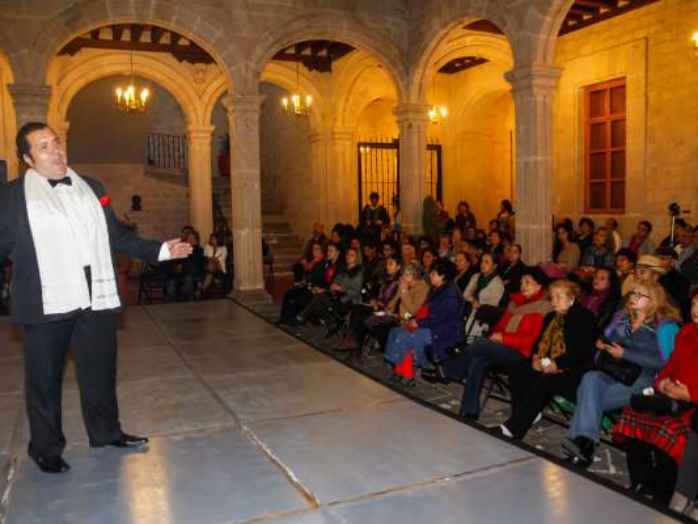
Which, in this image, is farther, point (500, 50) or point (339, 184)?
point (339, 184)

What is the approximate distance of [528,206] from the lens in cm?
811

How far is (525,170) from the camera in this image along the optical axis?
809 cm

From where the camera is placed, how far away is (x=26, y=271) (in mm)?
2914

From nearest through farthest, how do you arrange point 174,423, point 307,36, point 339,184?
point 174,423, point 307,36, point 339,184

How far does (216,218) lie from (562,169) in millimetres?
8202

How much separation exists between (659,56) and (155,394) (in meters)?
9.51

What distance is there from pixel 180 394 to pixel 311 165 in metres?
11.5

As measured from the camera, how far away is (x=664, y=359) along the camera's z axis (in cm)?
358

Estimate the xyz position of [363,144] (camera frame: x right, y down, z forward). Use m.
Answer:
(0.31, -2.54, 13.82)

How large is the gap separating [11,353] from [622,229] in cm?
952

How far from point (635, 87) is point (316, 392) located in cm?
879

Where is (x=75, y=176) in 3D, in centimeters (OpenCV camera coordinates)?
(-135, -42, 312)

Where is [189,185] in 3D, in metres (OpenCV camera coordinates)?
(-3.87, -1.86, 15.37)

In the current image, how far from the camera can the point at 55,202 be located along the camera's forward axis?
2938 mm

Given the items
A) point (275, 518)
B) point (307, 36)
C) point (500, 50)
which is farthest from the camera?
point (500, 50)

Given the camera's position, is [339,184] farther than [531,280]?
Yes

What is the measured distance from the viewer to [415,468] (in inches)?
122

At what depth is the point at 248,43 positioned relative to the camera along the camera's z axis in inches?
369

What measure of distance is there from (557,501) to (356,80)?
12.0m

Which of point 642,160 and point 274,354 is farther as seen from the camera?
point 642,160

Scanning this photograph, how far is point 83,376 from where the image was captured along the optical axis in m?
3.10

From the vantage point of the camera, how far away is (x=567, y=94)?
11.9 meters
